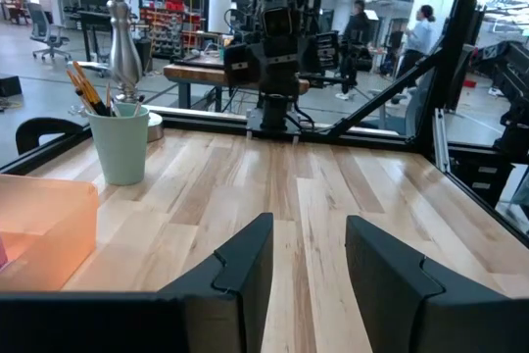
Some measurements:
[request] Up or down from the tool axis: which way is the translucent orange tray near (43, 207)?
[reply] down
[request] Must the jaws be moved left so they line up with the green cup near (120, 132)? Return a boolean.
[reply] true
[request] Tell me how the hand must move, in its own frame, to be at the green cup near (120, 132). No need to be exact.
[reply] left 0.24 m, down 0.03 m, forward 0.33 m
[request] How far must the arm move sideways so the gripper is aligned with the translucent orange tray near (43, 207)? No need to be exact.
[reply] left 0.27 m
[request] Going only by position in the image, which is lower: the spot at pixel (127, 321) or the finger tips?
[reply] the spot at pixel (127, 321)
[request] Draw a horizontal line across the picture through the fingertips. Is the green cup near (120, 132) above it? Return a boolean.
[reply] true
